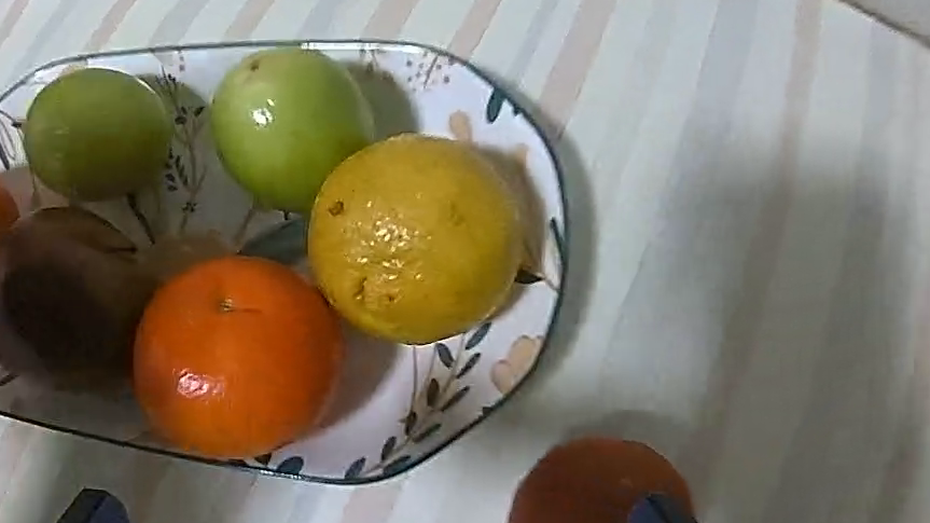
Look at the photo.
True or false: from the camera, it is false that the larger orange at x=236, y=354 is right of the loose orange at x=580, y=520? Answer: True.
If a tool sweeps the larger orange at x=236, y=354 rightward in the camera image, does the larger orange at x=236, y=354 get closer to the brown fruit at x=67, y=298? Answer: No.
